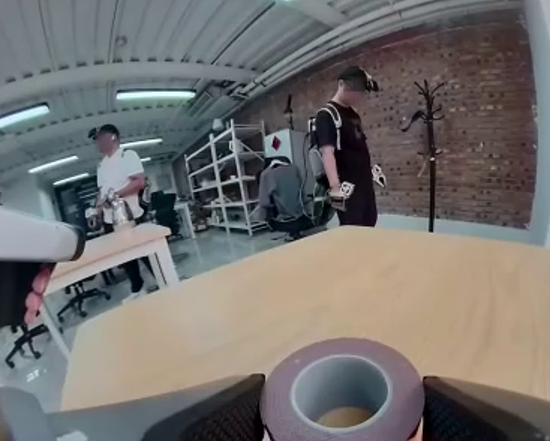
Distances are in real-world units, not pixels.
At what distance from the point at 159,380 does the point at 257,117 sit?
4711mm

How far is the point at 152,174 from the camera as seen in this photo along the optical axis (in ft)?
21.206

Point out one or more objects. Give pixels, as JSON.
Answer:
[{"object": "roll", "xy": [342, 414]}]

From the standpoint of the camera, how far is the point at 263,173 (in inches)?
101.69

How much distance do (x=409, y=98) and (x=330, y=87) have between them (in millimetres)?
1161

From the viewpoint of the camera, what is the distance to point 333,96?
9.595 feet

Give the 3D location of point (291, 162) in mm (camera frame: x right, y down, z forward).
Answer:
(191, -731, 2925)

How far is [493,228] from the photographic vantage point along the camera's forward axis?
5.161 feet

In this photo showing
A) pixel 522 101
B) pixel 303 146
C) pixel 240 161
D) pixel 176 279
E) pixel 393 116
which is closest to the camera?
pixel 176 279

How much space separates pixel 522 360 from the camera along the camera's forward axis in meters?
0.075

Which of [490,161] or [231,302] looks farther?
[490,161]

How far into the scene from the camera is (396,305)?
0.190 meters

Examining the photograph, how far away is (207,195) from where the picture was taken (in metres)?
6.016

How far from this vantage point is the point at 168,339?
222 mm

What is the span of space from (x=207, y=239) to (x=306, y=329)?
4.749 m

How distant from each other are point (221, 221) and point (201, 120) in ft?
8.324

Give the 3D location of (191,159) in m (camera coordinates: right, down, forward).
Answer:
(-2.195, -1.589, 6.119)

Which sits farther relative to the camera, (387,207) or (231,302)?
(387,207)
